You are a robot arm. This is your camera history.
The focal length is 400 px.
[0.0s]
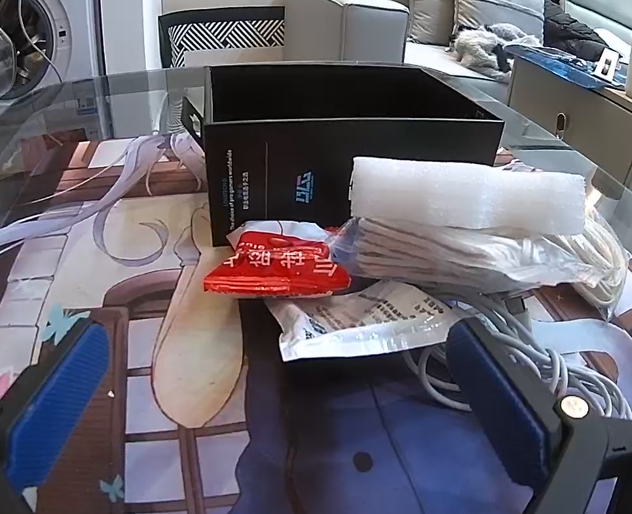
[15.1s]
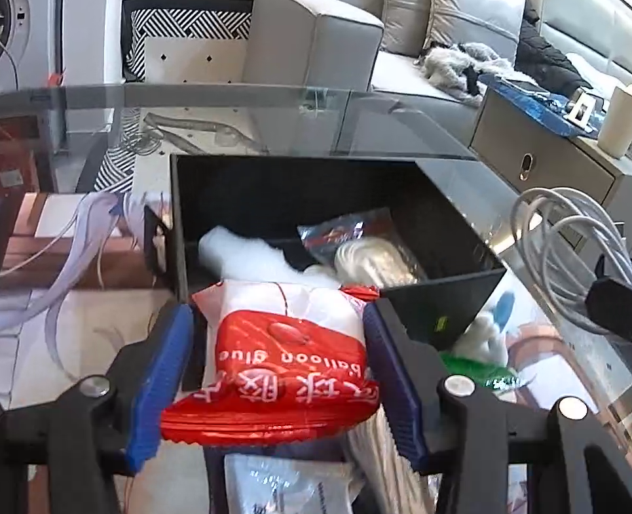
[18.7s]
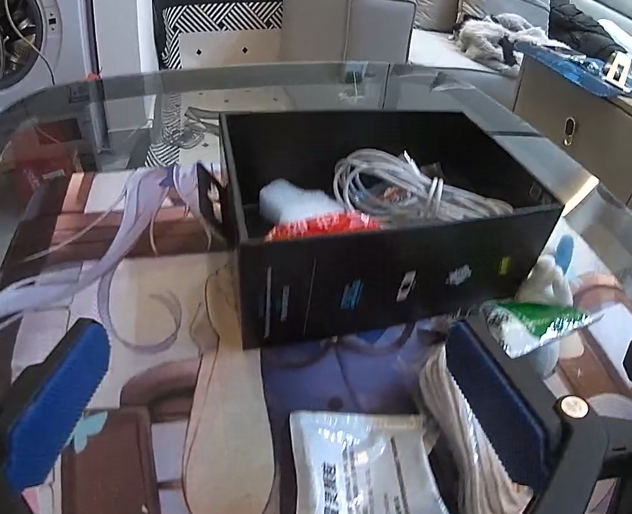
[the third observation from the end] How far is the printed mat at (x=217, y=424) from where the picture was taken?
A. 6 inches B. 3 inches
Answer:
A. 6 inches
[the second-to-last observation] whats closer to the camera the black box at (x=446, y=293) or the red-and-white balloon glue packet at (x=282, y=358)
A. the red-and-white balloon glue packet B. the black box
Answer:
A. the red-and-white balloon glue packet
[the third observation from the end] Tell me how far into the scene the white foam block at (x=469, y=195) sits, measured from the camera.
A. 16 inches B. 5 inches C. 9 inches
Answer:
B. 5 inches
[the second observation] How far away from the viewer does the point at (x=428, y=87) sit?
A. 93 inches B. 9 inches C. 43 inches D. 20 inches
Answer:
C. 43 inches
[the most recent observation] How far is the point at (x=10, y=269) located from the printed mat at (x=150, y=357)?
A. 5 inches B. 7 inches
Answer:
A. 5 inches
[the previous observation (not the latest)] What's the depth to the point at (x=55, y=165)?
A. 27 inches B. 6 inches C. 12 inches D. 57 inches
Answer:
C. 12 inches
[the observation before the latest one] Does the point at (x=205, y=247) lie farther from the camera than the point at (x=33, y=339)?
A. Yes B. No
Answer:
A. Yes
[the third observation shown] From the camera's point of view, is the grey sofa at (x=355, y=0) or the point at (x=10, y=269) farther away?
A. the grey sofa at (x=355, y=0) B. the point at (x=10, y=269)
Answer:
A. the grey sofa at (x=355, y=0)
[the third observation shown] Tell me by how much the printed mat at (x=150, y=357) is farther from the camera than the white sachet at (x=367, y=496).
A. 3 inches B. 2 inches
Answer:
B. 2 inches
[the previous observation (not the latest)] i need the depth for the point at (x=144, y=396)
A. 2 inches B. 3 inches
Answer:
B. 3 inches
